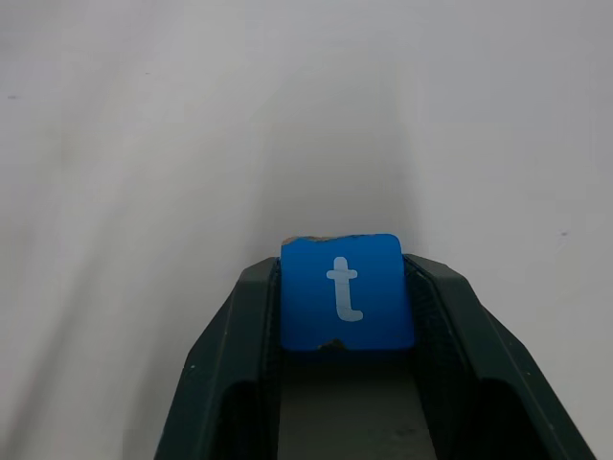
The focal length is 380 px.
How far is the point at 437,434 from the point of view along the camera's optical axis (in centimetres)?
7.0

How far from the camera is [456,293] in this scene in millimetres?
73

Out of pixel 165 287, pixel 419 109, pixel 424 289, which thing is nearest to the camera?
pixel 424 289

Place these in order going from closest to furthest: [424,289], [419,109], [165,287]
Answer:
1. [424,289]
2. [165,287]
3. [419,109]

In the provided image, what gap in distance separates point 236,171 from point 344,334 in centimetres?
6.8

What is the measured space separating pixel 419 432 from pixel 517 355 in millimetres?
33

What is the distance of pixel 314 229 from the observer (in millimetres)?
111

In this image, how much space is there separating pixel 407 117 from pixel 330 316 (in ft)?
0.268

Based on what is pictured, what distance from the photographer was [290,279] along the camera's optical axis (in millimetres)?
88

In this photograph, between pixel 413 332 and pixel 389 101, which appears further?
pixel 389 101

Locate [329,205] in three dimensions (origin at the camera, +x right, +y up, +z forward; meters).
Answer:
(0.008, 0.007, 0.115)

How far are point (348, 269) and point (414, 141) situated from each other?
61mm

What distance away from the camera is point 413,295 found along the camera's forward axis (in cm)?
8.3

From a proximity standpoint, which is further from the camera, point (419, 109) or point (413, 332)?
point (419, 109)

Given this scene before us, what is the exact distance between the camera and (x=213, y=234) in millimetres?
111

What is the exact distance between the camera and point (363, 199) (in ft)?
0.380

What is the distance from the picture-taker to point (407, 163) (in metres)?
0.122

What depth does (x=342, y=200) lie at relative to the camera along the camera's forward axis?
116 millimetres

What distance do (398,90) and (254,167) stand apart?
0.061 meters

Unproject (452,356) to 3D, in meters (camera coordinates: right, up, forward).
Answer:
(0.026, -0.021, 0.064)

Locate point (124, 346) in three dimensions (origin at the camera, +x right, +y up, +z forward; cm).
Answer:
(-4.5, -2.9, 9.4)

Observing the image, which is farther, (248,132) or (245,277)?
(248,132)
